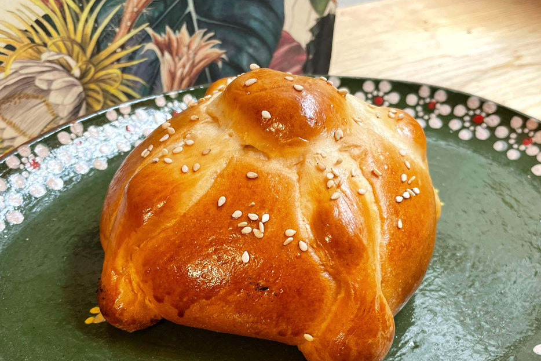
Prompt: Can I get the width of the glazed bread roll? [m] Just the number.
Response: 0.115

